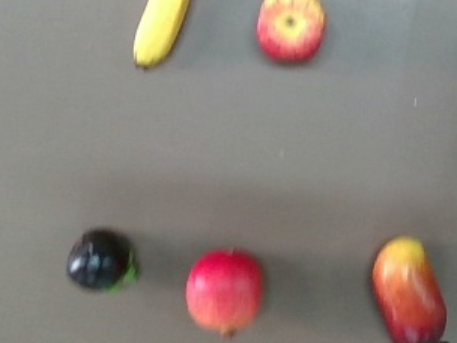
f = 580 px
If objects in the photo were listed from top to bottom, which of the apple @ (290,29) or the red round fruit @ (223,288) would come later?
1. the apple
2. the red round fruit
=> 2.
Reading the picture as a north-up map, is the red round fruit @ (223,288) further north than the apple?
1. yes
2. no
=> 2.
